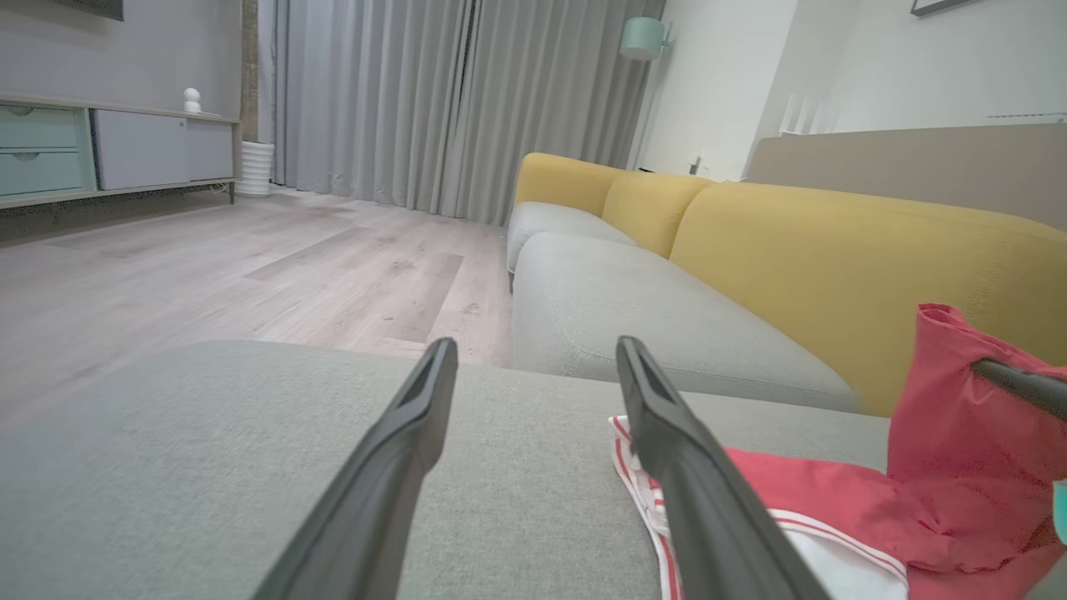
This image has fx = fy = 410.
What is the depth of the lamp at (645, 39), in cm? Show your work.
Real size ≈ 31.1 cm
Edges: (621, 39), (666, 39)
Apparent size = 666 - 621 = 45 px
Distance = focal length · real size / apparent size = 410 · 31.1 / 45 = 283.4 cm
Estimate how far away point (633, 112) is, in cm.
346.8
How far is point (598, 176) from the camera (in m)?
2.73
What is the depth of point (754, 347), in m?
0.72
